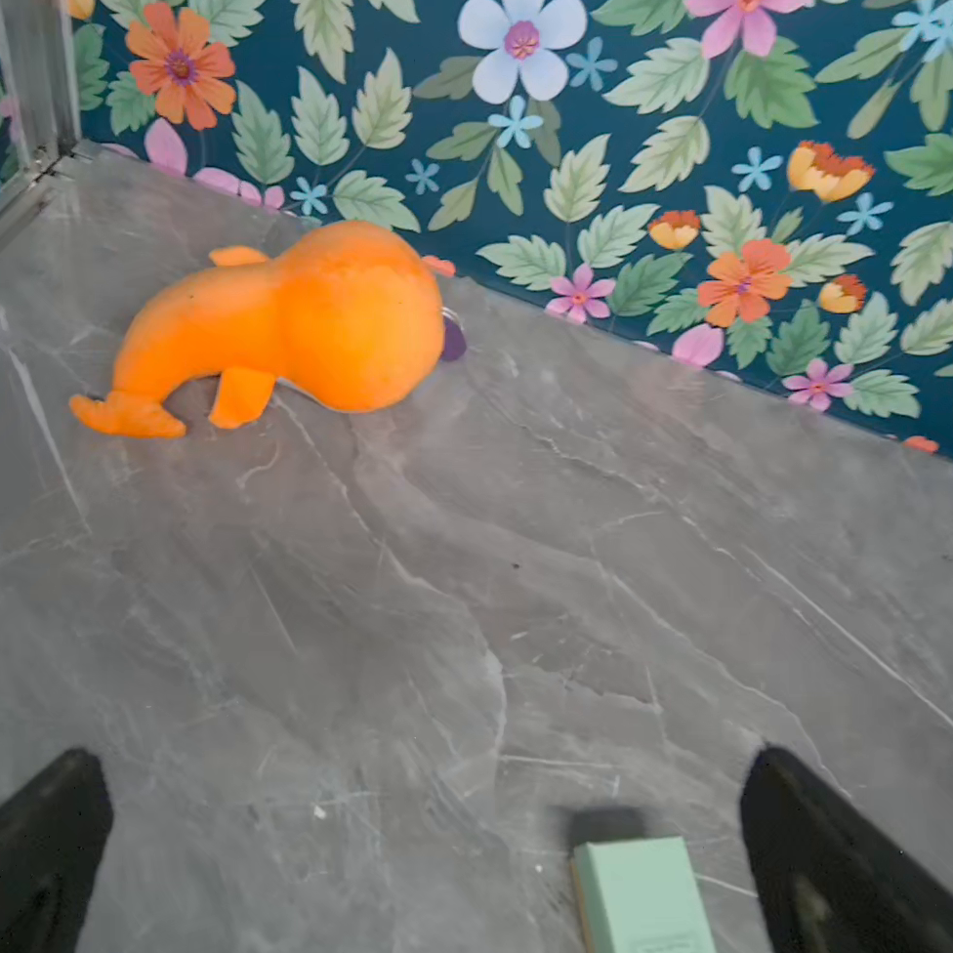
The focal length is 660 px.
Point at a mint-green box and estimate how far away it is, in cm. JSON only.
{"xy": [640, 899], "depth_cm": 28.8}
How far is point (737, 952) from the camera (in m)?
0.313
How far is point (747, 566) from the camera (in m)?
0.464
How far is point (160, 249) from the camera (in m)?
0.490
